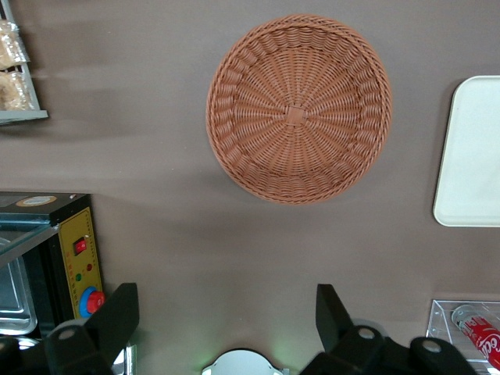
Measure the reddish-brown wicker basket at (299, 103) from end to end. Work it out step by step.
Physical size ≈ 28.9 cm
Edge pixels: (269, 199), (329, 18)
Size in the image = √((329 − 269)² + (199 − 18)²) = 191 px
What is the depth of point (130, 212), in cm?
60.2
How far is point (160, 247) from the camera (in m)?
0.620
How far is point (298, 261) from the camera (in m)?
0.613
